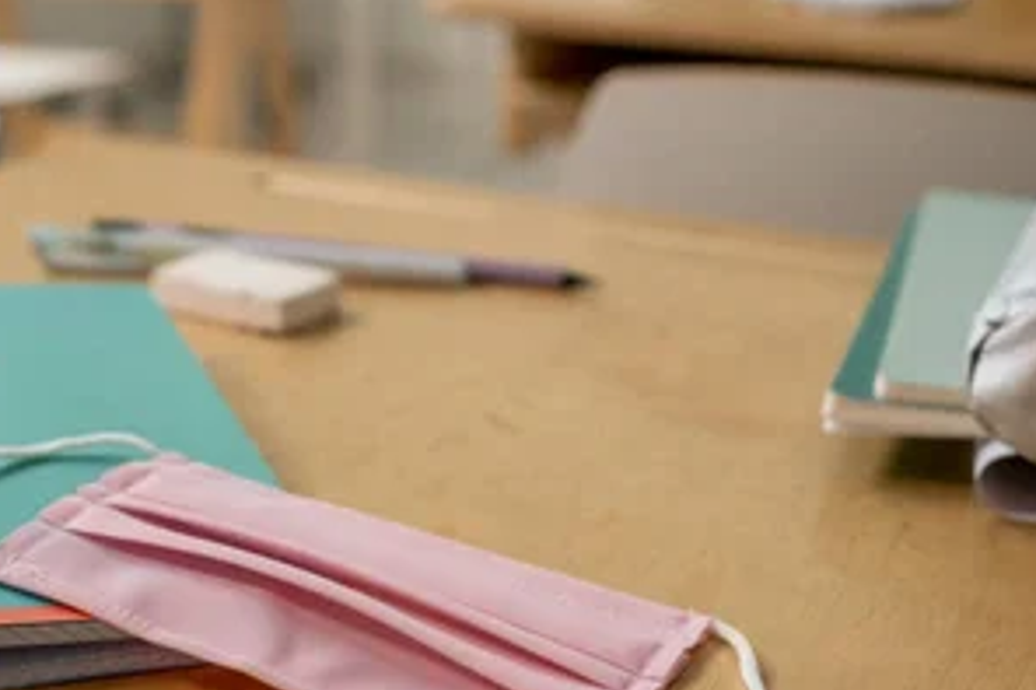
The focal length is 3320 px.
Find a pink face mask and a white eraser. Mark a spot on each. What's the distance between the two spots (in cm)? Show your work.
Pink face mask: pixel (369, 618), depth ≈ 81.7 cm
White eraser: pixel (246, 292), depth ≈ 104.8 cm
Offset in the image plane ≈ 8.8 cm
Depth offset = 104.8 - 81.7 = 23.1 cm
Distance = √(offset in the image plane² + depth offset²) = √(8.8² + 23.1²) = 24.7 cm
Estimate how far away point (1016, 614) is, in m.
0.86
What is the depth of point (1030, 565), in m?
0.89
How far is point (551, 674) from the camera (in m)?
0.80
